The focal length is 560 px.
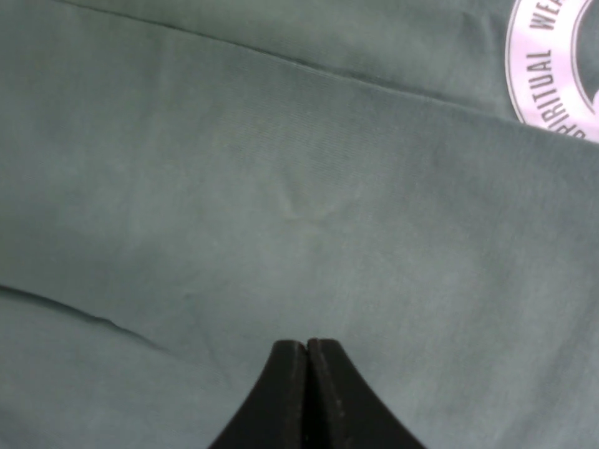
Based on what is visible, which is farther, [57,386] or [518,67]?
[57,386]

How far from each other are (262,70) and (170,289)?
0.078 m

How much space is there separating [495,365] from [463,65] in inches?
3.49

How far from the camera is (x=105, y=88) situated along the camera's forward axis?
0.616 ft

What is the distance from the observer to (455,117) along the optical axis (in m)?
0.163

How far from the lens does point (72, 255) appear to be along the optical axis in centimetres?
19.7

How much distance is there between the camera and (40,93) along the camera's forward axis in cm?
19.4

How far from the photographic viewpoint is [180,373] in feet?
0.637

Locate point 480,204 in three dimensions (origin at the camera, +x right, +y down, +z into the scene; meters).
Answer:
(0.052, -0.006, 0.164)

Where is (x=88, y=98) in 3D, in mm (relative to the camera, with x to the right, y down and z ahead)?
(-71, -42, 190)

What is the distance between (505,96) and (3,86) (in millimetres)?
165

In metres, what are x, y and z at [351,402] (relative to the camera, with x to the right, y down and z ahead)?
(0.008, 0.028, 0.088)

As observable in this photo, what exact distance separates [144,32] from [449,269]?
0.122 m

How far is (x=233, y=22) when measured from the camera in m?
0.176

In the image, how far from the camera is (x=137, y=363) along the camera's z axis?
19.7cm

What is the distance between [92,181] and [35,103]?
3.4 centimetres

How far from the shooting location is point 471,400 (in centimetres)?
17.3

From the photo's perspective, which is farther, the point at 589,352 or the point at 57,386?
the point at 57,386

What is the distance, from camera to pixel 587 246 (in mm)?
162

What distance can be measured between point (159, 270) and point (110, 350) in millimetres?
36

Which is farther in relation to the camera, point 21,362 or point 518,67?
point 21,362
